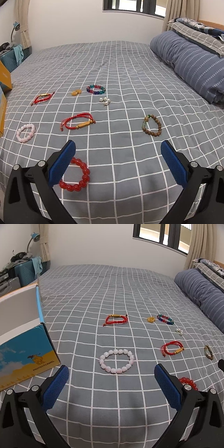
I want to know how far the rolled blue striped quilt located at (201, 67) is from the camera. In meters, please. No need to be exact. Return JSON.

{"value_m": 0.31}

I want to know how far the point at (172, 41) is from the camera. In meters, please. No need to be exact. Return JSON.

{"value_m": 0.54}

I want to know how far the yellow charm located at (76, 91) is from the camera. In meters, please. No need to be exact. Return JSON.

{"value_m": 0.36}

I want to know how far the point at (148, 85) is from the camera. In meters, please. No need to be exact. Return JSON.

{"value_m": 0.40}

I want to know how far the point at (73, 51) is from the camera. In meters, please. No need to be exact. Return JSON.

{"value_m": 0.84}

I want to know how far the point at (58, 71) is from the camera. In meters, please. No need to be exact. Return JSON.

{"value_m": 0.55}

